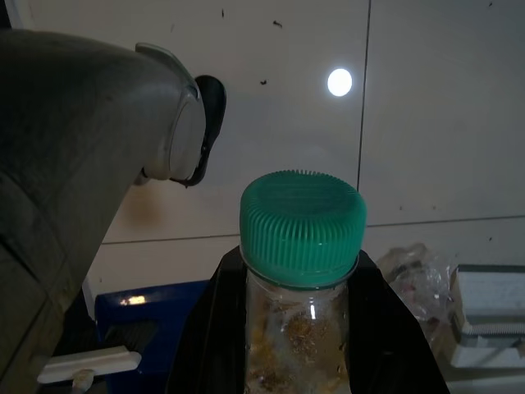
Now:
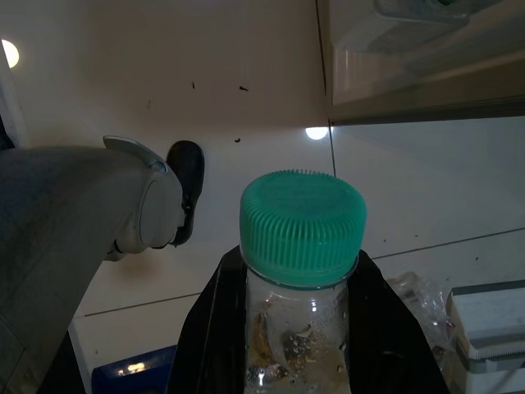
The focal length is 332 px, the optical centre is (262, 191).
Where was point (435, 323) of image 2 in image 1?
[436, 296]
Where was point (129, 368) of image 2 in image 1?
[130, 299]
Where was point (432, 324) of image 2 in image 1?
[433, 297]
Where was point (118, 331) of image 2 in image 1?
[122, 263]
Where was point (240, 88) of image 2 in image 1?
[274, 22]
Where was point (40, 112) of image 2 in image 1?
[55, 24]
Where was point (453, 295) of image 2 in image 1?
[458, 271]
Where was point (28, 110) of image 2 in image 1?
[41, 20]
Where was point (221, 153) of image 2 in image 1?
[244, 95]
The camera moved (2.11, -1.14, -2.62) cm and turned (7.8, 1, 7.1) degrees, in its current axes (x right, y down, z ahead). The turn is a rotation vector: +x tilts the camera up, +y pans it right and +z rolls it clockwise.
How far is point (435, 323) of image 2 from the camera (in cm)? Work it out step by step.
Same point in image 1: (436, 296)
Lens distortion: small
With the camera's turn undone = (436, 296) rotated by (-7.8, -1, -7.1) degrees = (452, 323)
Parallax in x = 452 - 435 = 17 px
Pixels from centre = 452 - 262 = 190 px
Depth = (focal length * move right - pixels from centre * move ahead) / parallax = (332 * 2.11 - 190 * (-2.62)) / 17 = (700.52 - (-497.8)) / 17 = 1198.32 / 17 = 70.5 cm
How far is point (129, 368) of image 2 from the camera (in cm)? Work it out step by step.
Same point in image 1: (130, 299)
Lens distortion: small
With the camera's turn undone = (130, 299) rotated by (-7.8, -1, -7.1) degrees = (133, 370)
Parallax in x = 133 - 129 = 4 px, too small to triangulate
Depth by eye: about 71.4 cm
